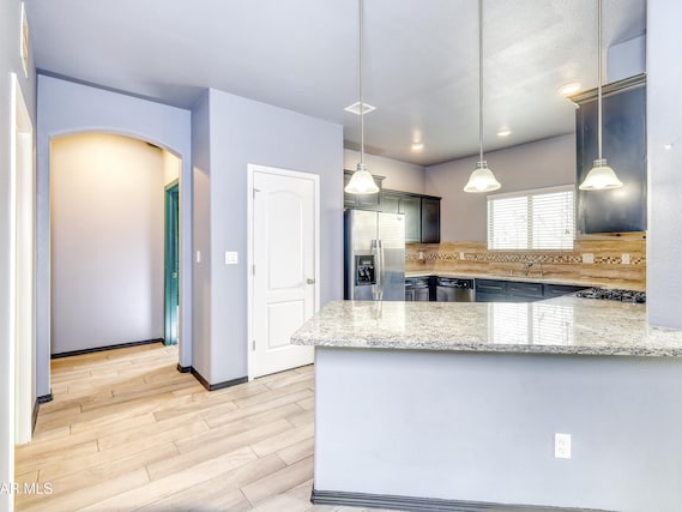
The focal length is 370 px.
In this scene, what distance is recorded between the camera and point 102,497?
76.5 inches

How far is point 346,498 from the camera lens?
178 centimetres

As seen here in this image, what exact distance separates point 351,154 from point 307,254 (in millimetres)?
2091

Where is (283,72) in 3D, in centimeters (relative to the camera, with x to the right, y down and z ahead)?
(-47, -151, 305)

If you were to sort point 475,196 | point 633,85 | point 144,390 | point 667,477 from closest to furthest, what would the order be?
point 667,477
point 633,85
point 144,390
point 475,196

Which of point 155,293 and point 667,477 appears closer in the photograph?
point 667,477

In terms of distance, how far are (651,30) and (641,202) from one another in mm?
991

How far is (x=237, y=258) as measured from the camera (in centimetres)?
354

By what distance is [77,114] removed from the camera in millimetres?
3245

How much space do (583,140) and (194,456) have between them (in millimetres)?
3301

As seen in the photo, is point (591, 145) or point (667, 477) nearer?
point (667, 477)

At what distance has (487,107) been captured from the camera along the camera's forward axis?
372cm

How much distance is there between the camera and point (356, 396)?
1.77 meters

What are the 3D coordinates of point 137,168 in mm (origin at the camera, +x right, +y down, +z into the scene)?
(-2644, -1138, 4869)

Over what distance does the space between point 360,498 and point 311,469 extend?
0.47 meters

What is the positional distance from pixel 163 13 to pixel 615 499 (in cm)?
355

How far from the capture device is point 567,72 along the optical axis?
9.71 ft

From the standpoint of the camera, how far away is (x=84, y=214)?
454 centimetres

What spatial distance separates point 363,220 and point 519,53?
224 centimetres

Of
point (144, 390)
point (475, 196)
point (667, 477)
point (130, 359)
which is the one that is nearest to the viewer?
point (667, 477)

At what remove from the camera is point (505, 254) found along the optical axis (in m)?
5.27

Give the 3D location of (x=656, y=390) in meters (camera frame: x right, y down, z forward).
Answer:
(1.35, 0.58, 1.53)

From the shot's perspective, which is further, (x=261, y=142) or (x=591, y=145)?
(x=261, y=142)
